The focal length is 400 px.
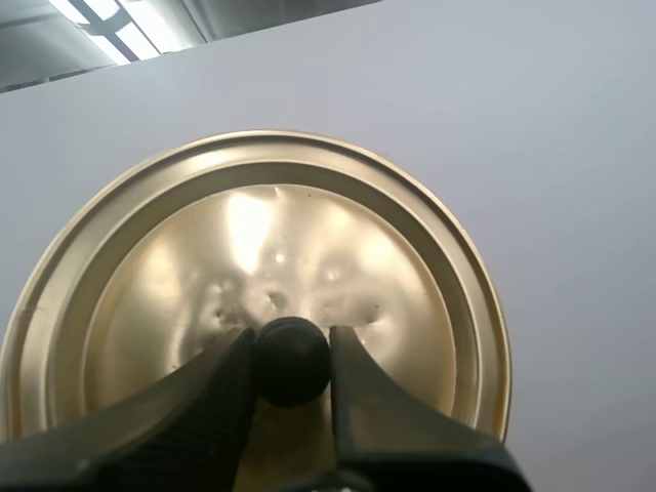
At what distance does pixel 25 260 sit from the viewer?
12.23 inches

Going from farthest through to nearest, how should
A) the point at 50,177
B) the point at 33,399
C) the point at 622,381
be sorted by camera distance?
the point at 50,177
the point at 622,381
the point at 33,399

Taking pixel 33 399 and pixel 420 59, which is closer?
pixel 33 399

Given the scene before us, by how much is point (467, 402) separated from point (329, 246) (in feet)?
0.254

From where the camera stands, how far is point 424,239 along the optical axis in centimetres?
15.6

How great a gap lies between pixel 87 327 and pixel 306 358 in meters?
0.081

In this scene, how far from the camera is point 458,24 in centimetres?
35.0

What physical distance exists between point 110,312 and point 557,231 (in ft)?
0.985

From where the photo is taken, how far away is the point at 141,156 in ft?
1.084

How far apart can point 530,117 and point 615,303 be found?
0.526 feet

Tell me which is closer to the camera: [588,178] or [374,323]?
[374,323]

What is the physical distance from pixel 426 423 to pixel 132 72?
38.9 centimetres

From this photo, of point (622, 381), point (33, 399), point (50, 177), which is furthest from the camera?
point (50, 177)

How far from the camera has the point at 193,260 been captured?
146mm

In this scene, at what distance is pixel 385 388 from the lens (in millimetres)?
81

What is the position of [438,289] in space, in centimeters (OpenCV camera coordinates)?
(4.0, 1.7, 15.6)

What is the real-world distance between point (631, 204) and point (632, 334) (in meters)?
0.103

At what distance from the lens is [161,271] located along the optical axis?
0.145m

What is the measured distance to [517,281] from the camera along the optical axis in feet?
0.968

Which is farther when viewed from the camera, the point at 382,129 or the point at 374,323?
the point at 382,129

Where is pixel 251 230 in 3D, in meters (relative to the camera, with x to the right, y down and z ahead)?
(-0.032, -0.006, 0.150)

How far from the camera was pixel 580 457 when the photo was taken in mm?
265

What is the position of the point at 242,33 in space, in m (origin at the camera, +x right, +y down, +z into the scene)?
(-0.092, -0.210, 0.392)
